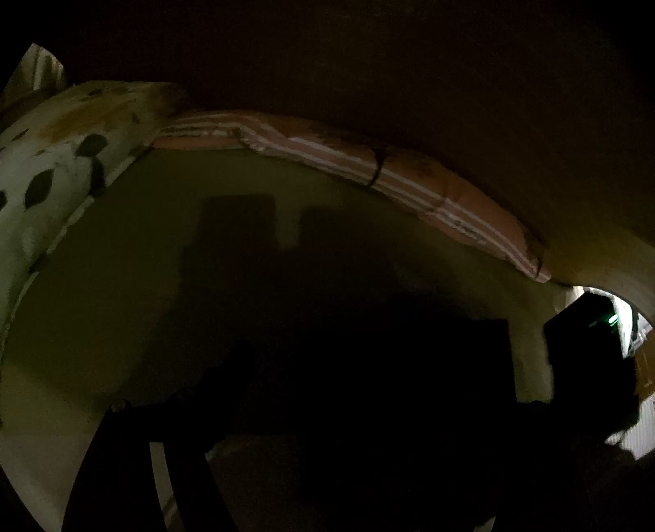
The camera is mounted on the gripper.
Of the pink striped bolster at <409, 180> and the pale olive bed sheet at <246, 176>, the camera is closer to the pale olive bed sheet.
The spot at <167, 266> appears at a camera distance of 0.223m.
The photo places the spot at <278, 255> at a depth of 0.288m.
